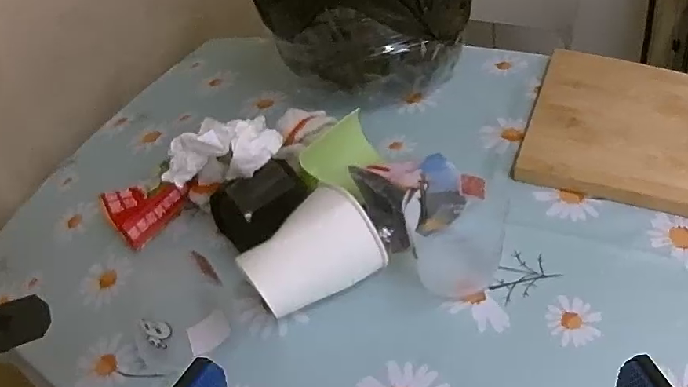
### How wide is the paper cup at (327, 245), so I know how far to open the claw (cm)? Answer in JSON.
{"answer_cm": 6.3}

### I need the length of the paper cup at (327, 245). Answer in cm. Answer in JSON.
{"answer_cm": 9.1}

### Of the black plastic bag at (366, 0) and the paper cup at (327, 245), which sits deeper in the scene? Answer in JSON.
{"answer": "black plastic bag"}

